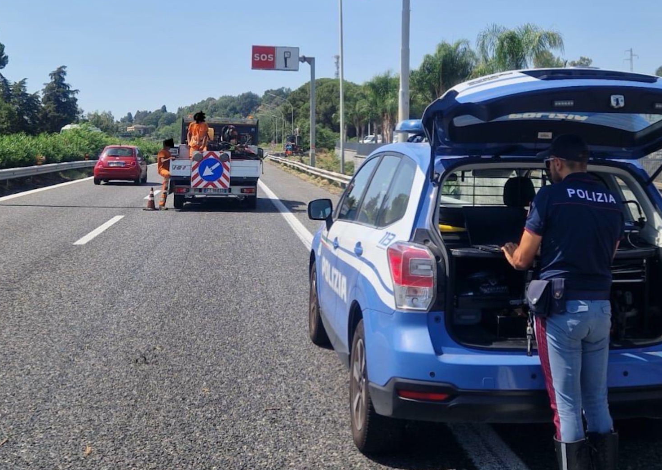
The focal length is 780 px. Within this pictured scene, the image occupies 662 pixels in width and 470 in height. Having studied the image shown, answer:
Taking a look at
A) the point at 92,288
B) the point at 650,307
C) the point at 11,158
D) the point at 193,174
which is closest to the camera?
the point at 650,307

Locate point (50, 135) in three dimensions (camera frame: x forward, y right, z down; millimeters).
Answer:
(39490, -14108, -5001)

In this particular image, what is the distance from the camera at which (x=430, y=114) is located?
400 cm

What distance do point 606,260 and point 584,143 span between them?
0.53 m

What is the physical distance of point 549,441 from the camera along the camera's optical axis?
439cm

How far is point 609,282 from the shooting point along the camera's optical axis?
335 cm

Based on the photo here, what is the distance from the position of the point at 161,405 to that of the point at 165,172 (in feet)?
44.5

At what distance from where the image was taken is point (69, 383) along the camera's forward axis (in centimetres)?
519

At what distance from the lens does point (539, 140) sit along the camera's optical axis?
4.30m

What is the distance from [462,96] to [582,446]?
1672 mm

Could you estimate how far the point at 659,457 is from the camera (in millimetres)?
4117

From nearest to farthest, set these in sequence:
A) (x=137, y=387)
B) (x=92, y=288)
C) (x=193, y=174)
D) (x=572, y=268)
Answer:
(x=572, y=268), (x=137, y=387), (x=92, y=288), (x=193, y=174)

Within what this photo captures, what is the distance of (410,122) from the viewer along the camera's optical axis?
16.1 ft

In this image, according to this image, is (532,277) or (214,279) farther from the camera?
(214,279)

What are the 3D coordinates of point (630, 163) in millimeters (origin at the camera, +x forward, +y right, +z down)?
(4376, 1704, -408)

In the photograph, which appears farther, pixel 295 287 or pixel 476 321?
pixel 295 287

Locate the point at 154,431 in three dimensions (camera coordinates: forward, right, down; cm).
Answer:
(439, -98, 109)

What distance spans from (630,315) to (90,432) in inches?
118

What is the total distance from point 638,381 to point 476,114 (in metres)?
1.48

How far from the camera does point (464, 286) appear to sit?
4.24 metres

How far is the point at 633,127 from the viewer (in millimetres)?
4371

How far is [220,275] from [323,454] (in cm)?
549

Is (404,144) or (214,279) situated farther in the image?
(214,279)
